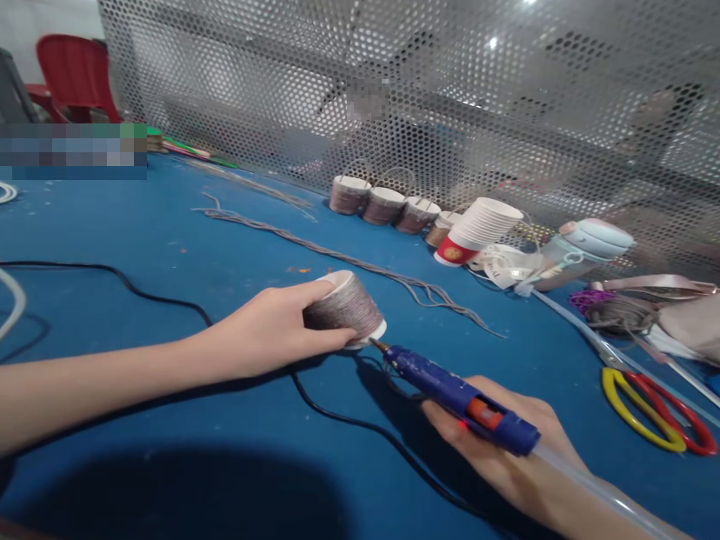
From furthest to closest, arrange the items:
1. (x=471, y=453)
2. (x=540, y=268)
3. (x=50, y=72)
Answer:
(x=50, y=72), (x=540, y=268), (x=471, y=453)

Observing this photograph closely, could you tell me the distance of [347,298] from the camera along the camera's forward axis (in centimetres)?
21.9

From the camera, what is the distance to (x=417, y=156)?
0.835 metres

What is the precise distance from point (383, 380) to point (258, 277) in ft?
0.630

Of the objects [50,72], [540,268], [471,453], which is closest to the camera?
[471,453]

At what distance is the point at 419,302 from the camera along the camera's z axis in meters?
0.364

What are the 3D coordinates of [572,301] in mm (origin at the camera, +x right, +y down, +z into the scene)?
(376, 74, 507)

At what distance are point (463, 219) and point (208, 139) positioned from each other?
0.557m

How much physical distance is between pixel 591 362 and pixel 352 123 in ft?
2.691

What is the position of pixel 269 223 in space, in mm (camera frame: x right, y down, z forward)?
(-140, -95, 403)

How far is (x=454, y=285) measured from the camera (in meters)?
0.428

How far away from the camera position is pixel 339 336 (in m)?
0.199

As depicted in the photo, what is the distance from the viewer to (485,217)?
0.395 meters

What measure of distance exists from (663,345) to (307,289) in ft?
1.994

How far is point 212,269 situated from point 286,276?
0.082m

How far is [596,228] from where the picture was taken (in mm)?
415

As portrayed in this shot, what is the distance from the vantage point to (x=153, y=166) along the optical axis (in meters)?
0.445

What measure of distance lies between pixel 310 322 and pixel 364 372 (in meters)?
0.088

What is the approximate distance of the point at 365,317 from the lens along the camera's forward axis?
23.2 cm

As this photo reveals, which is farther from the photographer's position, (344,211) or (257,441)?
(344,211)

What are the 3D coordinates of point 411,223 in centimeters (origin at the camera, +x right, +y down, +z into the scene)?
(9.6, -11.7, 51.2)

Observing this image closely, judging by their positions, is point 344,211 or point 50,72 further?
point 50,72
